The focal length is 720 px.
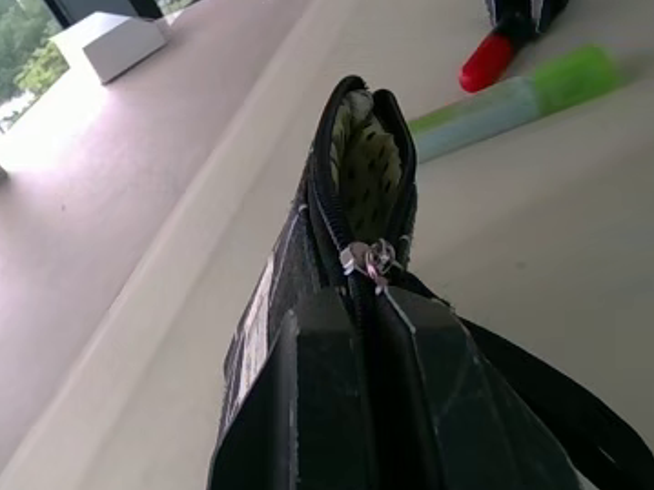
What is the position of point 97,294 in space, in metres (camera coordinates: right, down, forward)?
(-0.120, 0.026, 0.370)

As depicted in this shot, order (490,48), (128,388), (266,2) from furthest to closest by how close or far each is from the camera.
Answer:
(266,2), (490,48), (128,388)

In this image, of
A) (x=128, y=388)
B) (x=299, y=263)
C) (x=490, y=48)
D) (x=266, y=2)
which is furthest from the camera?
(x=266, y=2)

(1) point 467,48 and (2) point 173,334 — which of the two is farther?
(1) point 467,48

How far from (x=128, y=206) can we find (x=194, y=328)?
16.0 cm

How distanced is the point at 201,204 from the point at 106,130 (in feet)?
0.788

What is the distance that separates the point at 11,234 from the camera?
497 mm

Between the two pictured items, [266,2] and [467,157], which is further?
[266,2]

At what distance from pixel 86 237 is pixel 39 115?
1.168 feet

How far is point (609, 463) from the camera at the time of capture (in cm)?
12.4

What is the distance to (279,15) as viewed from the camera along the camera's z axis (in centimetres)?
62.0

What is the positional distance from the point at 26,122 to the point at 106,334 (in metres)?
0.470

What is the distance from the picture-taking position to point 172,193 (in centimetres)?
42.6

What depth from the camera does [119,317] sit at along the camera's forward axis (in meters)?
0.342

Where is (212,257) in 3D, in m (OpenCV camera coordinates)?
(-0.056, 0.006, 0.348)

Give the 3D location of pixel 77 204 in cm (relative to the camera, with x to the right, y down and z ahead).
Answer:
(-17.1, -2.7, 48.5)

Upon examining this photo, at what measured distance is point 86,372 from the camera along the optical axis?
31.8 centimetres

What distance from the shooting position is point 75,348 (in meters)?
0.337

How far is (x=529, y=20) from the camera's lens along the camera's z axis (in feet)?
1.185

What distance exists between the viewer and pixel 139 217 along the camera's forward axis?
420 millimetres

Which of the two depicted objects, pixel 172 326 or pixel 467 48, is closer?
pixel 172 326

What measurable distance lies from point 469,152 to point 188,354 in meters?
0.149

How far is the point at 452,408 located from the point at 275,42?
1.726 feet
